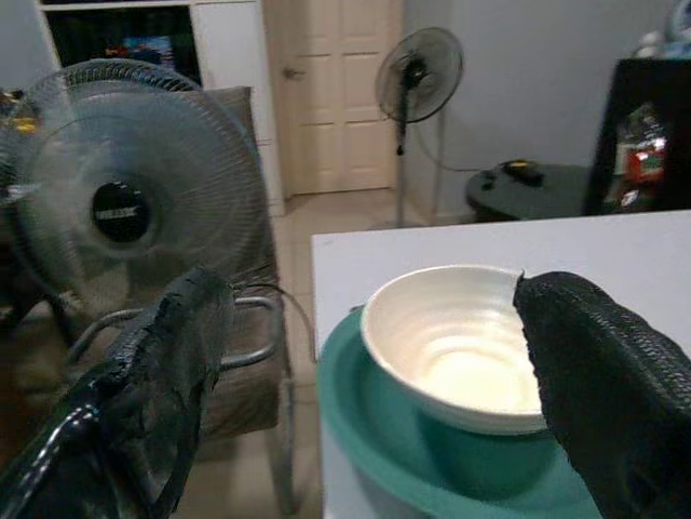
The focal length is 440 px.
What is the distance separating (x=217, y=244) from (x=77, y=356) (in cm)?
34.1

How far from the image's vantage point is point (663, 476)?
0.061m

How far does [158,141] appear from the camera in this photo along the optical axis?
638 millimetres

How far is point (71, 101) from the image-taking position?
2.096ft

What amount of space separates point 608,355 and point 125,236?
2.283 feet

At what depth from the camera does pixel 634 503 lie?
66 millimetres

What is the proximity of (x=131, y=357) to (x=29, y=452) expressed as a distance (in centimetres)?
1.6

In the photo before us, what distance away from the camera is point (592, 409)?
7.4 centimetres

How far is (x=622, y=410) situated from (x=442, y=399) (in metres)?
0.153

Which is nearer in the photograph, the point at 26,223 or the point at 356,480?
the point at 356,480

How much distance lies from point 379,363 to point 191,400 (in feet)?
0.552

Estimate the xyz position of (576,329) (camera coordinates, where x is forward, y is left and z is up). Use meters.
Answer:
(0.077, -0.040, -0.013)

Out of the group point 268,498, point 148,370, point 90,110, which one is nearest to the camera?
point 148,370

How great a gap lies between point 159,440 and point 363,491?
204mm

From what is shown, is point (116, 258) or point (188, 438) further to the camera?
point (116, 258)

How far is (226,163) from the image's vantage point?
2.155 feet

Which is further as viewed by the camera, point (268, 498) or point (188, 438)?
point (268, 498)

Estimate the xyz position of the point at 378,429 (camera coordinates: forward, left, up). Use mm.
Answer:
(261, -19, -104)

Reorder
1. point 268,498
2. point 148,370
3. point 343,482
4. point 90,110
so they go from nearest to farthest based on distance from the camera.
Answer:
1. point 148,370
2. point 343,482
3. point 90,110
4. point 268,498

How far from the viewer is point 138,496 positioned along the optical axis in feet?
0.207

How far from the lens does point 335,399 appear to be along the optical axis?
27.3 cm

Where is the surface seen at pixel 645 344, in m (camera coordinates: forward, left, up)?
(0.066, -0.045, -0.014)

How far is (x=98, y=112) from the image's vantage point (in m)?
0.636
